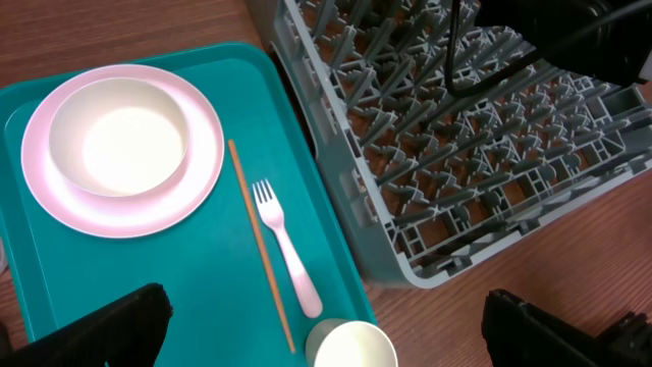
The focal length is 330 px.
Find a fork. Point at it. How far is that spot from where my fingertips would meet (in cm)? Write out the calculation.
Where the fingertips would meet: at (323, 301), depth ≈ 9.5 cm
Fork: at (270, 210), depth ≈ 37.0 cm
Forward = object depth - fingertip depth = 37.0 - 9.5 = 27.5 cm
Right of the fingertips ≈ -6.2 cm
Down from the fingertips ≈ -0.5 cm
Total distance = sqrt(forward^2 + right^2 + down^2) = sqrt(27.5^2 + (-6.2)^2 + (-0.5)^2) = 28.2 cm
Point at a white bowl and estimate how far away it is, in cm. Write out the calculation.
Pixel: (118, 127)
Edge pixels: (118, 77), (118, 196)
Size in the image = 196 - 77 = 119 px
True size ≈ 11.8 cm
Depth = focal length * true size / size in the image = 330 * 11.8 / 119 = 32.7 cm
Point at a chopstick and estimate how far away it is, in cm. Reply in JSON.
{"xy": [231, 143], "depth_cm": 37.8}
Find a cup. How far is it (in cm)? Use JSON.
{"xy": [347, 343], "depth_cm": 28.6}
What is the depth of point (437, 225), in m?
0.43
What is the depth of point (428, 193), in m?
0.43
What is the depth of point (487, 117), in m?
0.45
